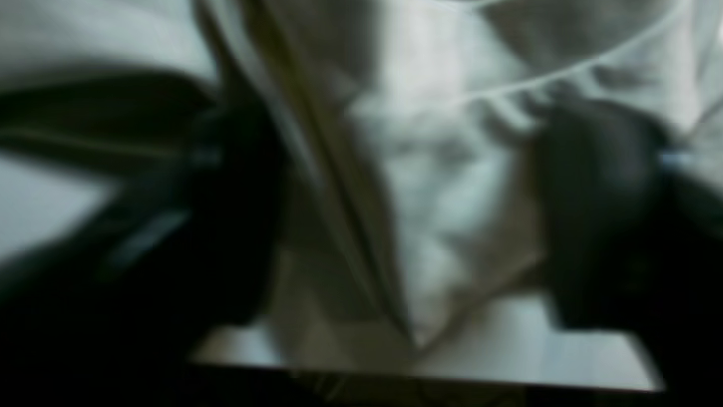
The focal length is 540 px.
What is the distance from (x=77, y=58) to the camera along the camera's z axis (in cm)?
10.7

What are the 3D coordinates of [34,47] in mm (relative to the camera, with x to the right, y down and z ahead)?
(-61, -30, 107)

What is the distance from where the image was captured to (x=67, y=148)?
117 mm

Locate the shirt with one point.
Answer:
(418, 64)

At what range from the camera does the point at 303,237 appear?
149 millimetres

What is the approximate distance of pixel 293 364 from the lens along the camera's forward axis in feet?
0.49

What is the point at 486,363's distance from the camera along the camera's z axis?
7.00 inches

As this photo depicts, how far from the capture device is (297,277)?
15.2 centimetres

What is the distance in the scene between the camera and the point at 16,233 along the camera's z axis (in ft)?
0.40

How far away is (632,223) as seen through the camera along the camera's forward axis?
7.7cm
